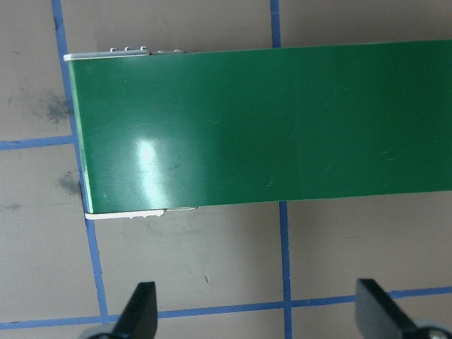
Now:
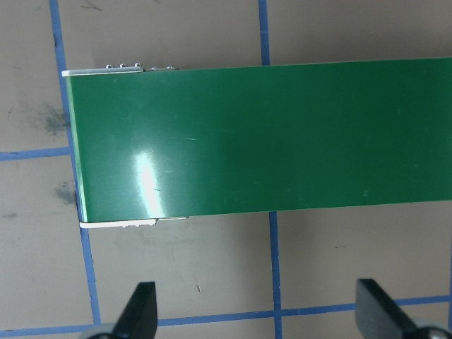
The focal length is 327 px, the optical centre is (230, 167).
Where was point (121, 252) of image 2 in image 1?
[127, 243]
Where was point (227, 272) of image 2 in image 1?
[236, 263]
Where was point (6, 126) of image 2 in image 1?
[6, 113]
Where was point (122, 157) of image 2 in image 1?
[128, 146]
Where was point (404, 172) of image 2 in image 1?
[422, 160]
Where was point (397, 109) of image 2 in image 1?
[416, 94]
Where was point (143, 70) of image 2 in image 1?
[149, 53]
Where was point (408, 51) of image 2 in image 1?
[426, 33]
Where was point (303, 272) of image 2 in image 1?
[313, 263]
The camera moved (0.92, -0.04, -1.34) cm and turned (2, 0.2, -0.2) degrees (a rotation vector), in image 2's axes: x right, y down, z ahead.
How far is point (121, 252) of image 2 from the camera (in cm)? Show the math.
Match in image 1: (127, 243)
Lens distortion: small
Corrected for the turn = (127, 243) rotated by (-2, -0.2, 0.2) degrees = (125, 255)
Parallax in x = 125 - 121 = 4 px, too small to triangulate
Depth ~ 42.0 cm
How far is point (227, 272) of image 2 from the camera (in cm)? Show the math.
Match in image 1: (236, 263)
Lens distortion: small
Corrected for the turn = (236, 263) rotated by (-2, -0.2, 0.2) degrees = (235, 276)
Parallax in x = 235 - 227 = 8 px, too small to triangulate
Depth ~ 42.7 cm
